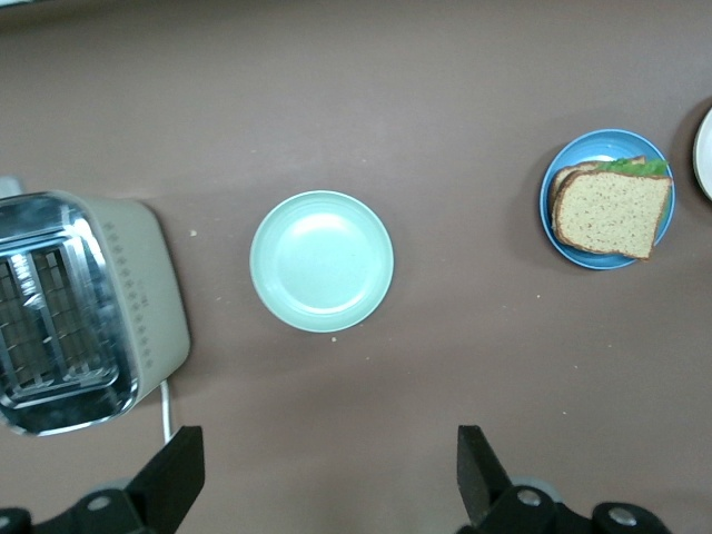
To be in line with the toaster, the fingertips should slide 26.5 cm to the left.
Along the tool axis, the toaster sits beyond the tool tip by 27.9 cm.
